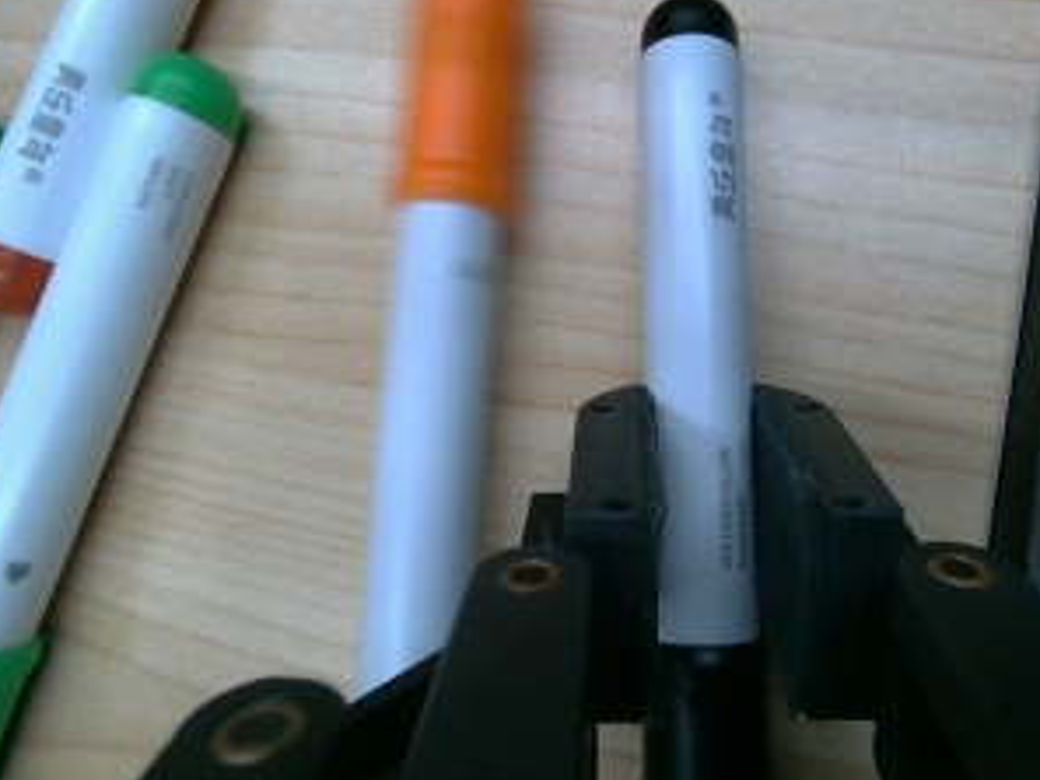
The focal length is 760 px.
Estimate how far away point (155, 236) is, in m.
0.112
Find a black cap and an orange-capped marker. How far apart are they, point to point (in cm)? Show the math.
Black cap: at (691, 19), depth ≈ 9.0 cm
Orange-capped marker: at (442, 274), depth ≈ 10.9 cm
Difference across the image ≈ 4.4 cm
Depth difference = 10.9 − 9.0 = 1.9 cm
Distance = √(difference across the image² + depth difference²) = √(4.4² + 1.9²) = 4.8 cm
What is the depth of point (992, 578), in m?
0.066
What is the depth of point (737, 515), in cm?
8.4
